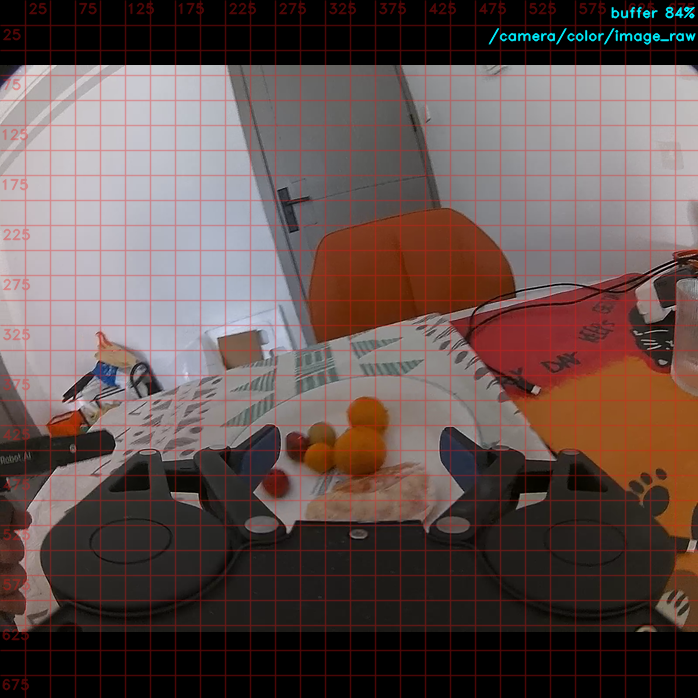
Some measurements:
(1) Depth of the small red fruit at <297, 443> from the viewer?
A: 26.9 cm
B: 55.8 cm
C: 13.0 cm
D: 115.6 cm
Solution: A
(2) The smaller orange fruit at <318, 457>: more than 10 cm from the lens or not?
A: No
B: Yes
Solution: B
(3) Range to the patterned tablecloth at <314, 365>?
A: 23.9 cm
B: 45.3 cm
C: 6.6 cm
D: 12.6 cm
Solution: B
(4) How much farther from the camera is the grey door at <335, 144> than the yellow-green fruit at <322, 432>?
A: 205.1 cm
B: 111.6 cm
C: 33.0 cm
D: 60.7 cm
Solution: B
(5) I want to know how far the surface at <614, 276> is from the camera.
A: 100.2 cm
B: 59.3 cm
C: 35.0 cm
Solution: B
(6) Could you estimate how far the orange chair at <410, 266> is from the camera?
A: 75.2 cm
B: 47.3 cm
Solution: A
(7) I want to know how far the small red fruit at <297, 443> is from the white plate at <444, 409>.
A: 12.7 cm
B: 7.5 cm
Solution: A
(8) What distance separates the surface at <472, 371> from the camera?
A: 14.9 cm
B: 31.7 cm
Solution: B
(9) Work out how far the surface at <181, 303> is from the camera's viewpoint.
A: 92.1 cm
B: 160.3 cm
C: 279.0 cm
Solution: B
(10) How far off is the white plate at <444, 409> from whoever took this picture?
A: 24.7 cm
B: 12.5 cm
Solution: A
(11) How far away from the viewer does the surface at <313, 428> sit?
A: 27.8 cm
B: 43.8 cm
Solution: A
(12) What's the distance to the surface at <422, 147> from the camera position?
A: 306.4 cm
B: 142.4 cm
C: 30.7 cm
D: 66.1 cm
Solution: B
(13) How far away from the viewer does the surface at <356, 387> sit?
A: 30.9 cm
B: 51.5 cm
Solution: A
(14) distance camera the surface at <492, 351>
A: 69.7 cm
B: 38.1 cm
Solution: B
